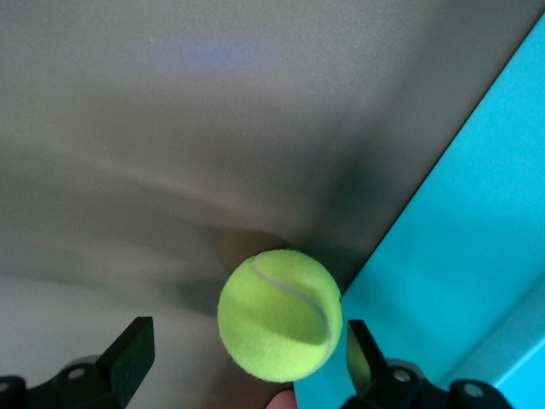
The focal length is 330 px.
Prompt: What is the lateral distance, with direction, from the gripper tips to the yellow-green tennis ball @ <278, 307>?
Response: 0.5 in right

